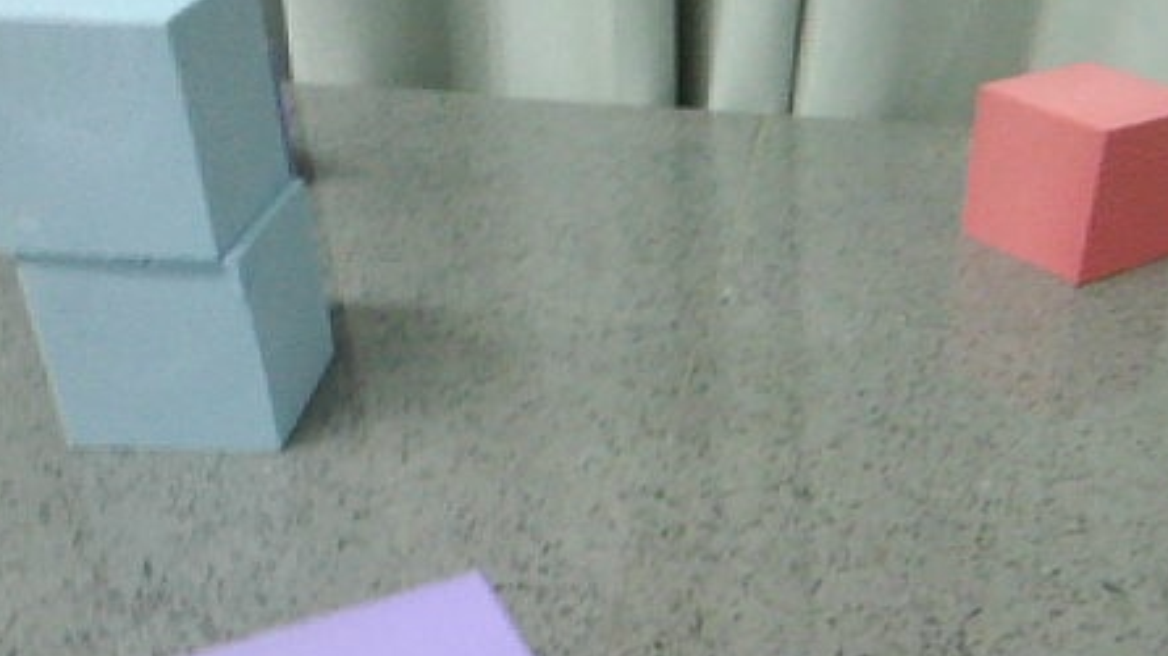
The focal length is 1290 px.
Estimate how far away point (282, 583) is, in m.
0.32
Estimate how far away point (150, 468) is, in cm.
36.3
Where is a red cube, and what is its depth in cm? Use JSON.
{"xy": [1085, 150], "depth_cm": 45.5}
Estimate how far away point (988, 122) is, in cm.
48.7
